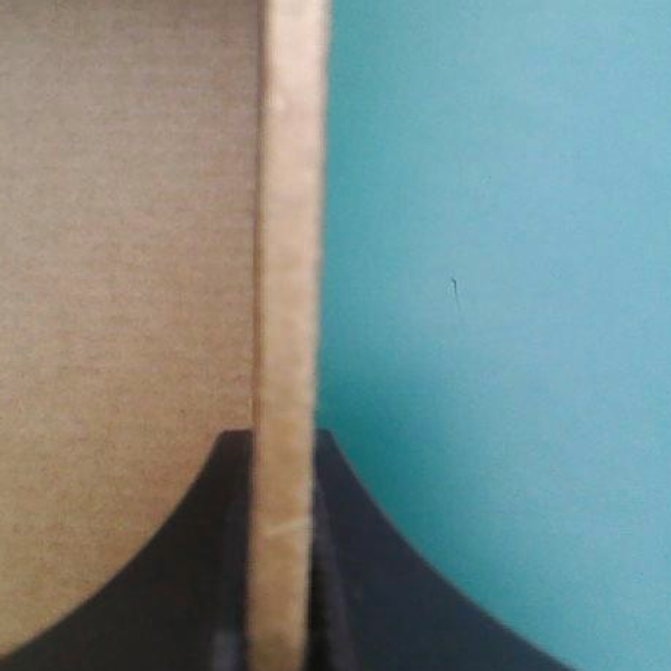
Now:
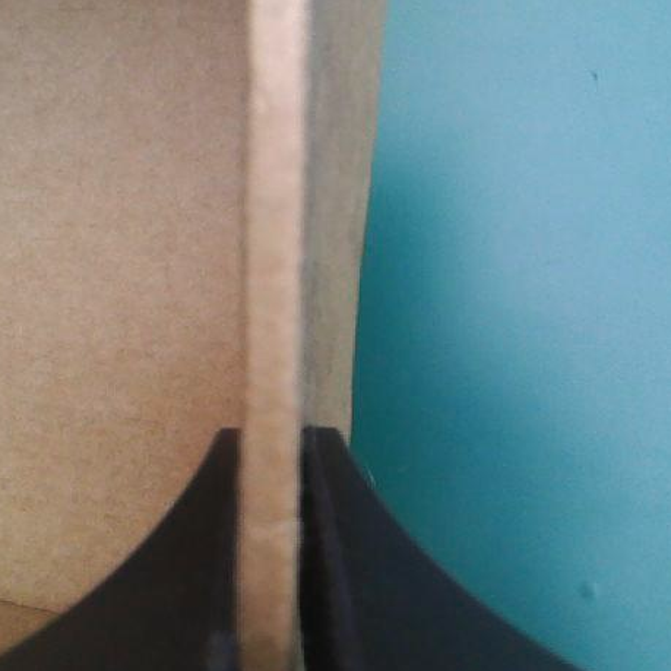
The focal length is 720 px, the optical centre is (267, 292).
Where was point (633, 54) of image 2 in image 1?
[482, 271]
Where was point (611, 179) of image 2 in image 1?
[461, 355]
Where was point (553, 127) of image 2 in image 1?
[425, 314]
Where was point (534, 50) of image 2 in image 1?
[417, 260]
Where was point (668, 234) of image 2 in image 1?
[497, 398]
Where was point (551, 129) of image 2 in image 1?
[424, 315]
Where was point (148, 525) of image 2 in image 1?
[92, 543]
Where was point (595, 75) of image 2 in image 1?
[456, 282]
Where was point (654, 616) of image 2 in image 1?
out of view
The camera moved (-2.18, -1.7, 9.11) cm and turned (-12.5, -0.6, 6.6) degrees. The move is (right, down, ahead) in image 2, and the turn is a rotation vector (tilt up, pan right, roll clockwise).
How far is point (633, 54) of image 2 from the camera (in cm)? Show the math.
In image 1: (482, 271)
Lens distortion: small
With the camera's turn undone = (482, 271) rotated by (12.5, 0.6, -6.6) degrees = (485, 84)
Shift in x = 485 - 633 = -148 px
Pixels from centre = 485 - 267 = 218 px
Depth = (focal length × move right - pixels from centre × move ahead) / shift = (720 × (-2.18) - 218 × 9.11) / (-148) = (-1569.6 - 1985.98) / (-148) = -3555.58 / (-148) = 24.0 cm
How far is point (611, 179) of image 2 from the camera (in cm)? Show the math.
In image 1: (461, 355)
Lens distortion: small
With the camera's turn undone = (461, 355) rotated by (12.5, 0.6, -6.6) degrees = (468, 174)
Shift in x = 468 - 611 = -143 px
Pixels from centre = 468 - 267 = 201 px
Depth = (focal length × move right - pixels from centre × move ahead) / shift = (720 × (-2.18) - 201 × 9.11) / (-143) = (-1569.6 - 1831.11) / (-143) = -3400.71 / (-143) = 23.8 cm
